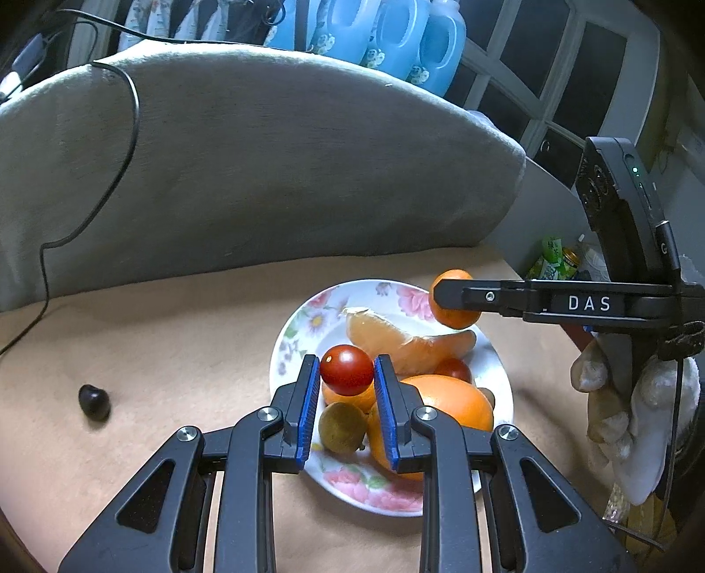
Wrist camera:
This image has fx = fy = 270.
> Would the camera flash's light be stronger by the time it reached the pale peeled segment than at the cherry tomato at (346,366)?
no
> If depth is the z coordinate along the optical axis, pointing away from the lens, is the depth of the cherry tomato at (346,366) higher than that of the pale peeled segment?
no
